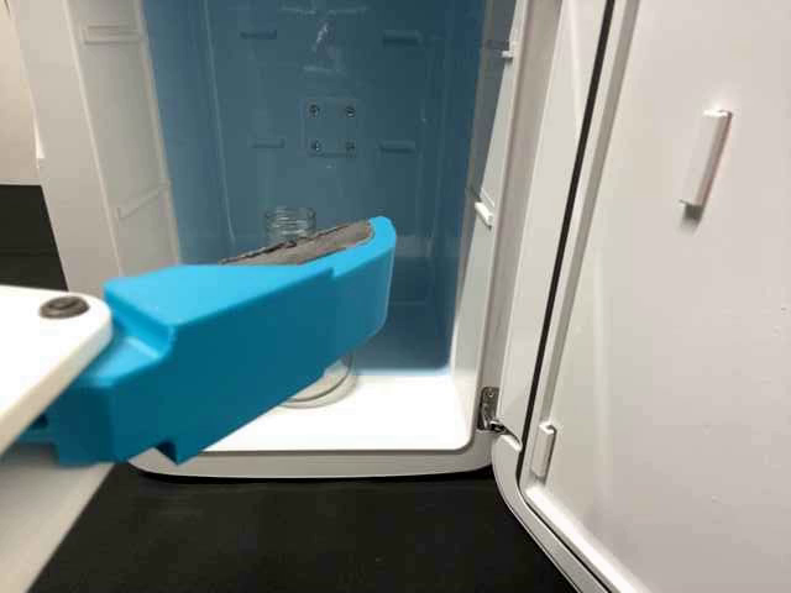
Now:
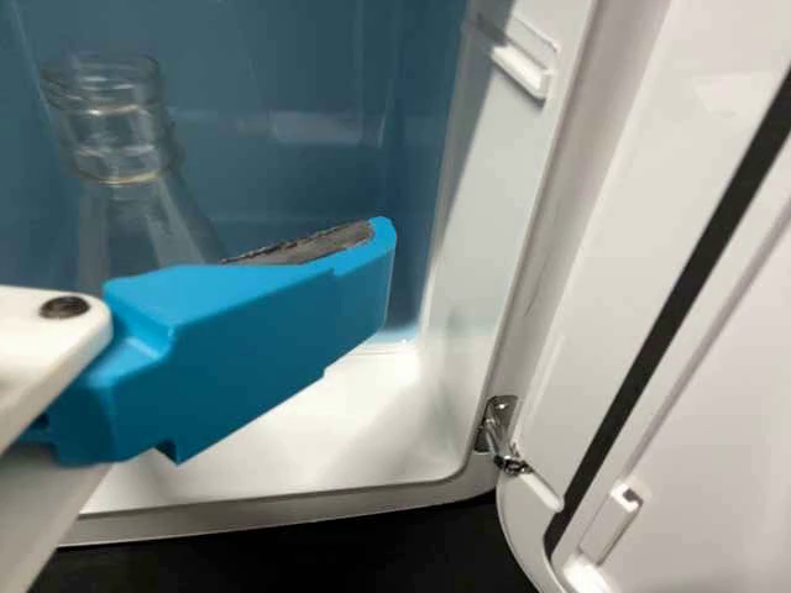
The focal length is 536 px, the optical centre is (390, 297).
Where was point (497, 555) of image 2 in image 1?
[494, 503]
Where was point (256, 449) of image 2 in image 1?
[345, 426]
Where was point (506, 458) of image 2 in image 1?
[491, 423]
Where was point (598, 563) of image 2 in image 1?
[543, 480]
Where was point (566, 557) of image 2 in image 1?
[526, 480]
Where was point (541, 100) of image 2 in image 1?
[489, 224]
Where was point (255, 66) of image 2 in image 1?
[352, 207]
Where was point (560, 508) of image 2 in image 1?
[521, 448]
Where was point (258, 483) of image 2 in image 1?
[347, 442]
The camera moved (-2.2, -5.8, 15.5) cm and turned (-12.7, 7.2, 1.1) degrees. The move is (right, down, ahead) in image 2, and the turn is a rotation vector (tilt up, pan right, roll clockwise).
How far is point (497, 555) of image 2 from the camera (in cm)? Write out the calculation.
In image 1: (494, 503)
Lens distortion: small
With the camera's turn undone = (494, 503) rotated by (12.7, -7.2, -1.1) degrees = (424, 372)
Parallax in y = 372 - 555 = -183 px
Pixels from centre = 372 - 297 = 75 px
Depth = (focal length · move down - pixels from centre · move ahead) / parallax = (536 · (-5.8) - 75 · 15.5) / (-183) = (-3108.8 - 1162.5) / (-183) = -4271.3 / (-183) = 23.3 cm
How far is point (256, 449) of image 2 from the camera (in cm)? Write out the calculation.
In image 1: (345, 426)
Lens distortion: small
With the camera's turn undone = (345, 426) rotated by (12.7, -7.2, -1.1) degrees = (279, 307)
Parallax in y = 307 - 449 = -142 px
Pixels from centre = 307 - 297 = 10 px
Depth = (focal length · move down - pixels from centre · move ahead) / parallax = (536 · (-5.8) - 10 · 15.5) / (-142) = (-3108.8 - 155) / (-142) = -3263.8 / (-142) = 23.0 cm
